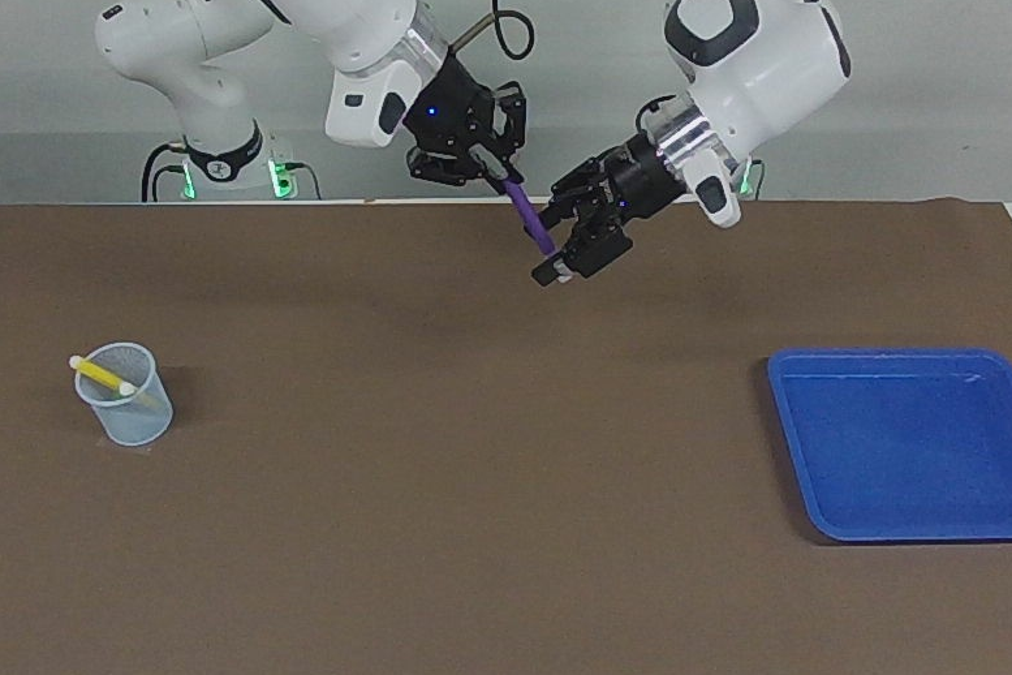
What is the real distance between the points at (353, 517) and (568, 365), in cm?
34.8
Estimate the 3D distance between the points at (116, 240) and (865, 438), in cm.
107.4
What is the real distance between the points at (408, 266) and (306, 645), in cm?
54.8
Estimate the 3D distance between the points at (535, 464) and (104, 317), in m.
0.626
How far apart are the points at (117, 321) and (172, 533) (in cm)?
33.9
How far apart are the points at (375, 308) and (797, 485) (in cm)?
59.2
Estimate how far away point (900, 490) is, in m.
0.967
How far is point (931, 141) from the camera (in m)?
2.006
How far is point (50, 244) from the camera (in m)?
1.178
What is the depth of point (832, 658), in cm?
85.3
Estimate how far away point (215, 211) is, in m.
1.224
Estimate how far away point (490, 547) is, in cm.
92.1
